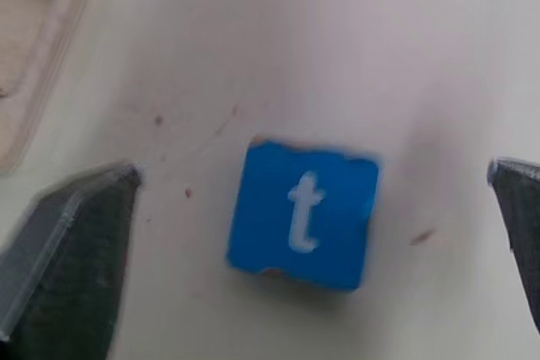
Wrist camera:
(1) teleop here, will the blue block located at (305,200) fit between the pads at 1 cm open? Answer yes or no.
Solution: no
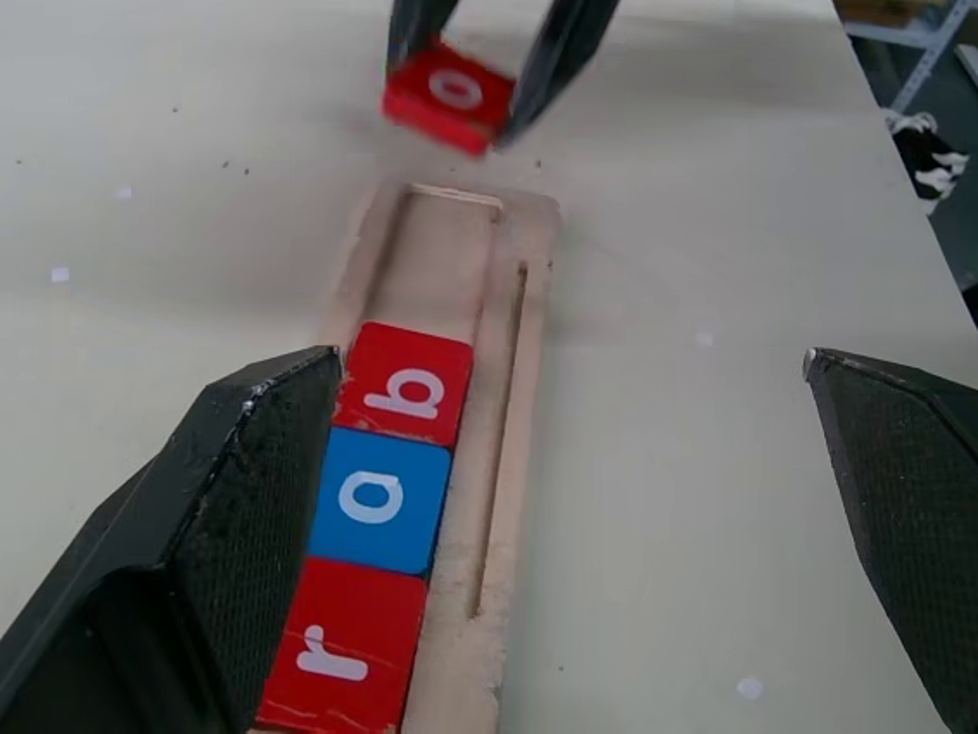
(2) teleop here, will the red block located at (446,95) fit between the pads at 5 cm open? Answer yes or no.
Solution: yes
